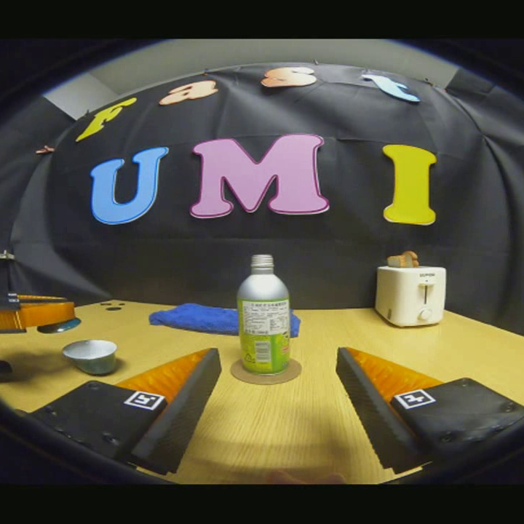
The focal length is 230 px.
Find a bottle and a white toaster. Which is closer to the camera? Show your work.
Bottle: pixel (262, 292), depth ~ 26.7 cm
White toaster: pixel (410, 286), depth ~ 43.5 cm
Comparison: 26.7 < 43.5
Answer: bottle
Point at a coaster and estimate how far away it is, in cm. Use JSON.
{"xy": [255, 379], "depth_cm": 28.0}
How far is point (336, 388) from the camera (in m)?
0.26
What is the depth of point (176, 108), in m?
0.54
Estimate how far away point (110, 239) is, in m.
0.61
